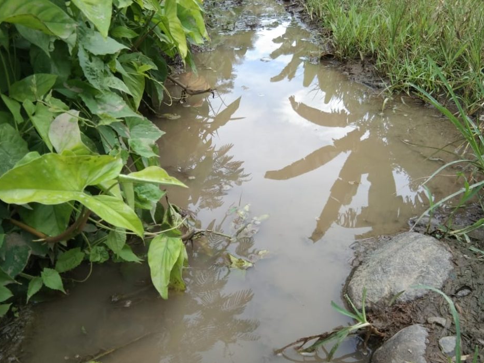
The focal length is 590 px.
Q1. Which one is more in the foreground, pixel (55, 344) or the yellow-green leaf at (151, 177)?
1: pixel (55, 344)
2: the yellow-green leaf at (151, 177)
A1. 2: the yellow-green leaf at (151, 177)

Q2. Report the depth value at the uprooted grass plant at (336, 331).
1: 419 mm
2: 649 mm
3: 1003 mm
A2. 3: 1003 mm

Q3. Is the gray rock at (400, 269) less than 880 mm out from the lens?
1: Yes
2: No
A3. 2: No

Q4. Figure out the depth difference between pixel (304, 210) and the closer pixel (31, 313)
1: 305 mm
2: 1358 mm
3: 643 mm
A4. 1: 305 mm

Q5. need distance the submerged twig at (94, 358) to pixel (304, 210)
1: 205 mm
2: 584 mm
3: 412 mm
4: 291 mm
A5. 2: 584 mm

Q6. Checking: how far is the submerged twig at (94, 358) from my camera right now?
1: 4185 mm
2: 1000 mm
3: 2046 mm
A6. 2: 1000 mm

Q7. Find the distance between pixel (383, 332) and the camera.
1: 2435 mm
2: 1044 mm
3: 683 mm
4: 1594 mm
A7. 2: 1044 mm

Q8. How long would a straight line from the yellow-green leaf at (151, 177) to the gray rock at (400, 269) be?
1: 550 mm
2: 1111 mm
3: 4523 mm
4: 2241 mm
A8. 1: 550 mm

